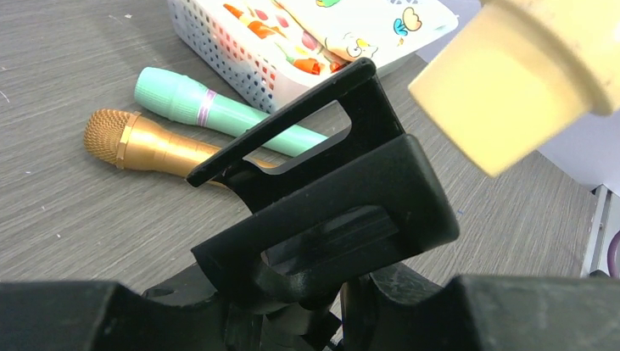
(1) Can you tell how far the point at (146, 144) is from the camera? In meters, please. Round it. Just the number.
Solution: 0.29
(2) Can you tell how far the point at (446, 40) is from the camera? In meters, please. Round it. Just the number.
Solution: 0.61
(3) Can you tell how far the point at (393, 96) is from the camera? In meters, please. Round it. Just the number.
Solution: 0.53
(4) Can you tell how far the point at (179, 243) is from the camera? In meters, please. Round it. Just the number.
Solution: 0.29
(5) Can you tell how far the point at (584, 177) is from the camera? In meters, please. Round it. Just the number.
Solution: 0.59
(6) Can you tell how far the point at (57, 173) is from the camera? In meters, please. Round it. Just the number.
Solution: 0.29
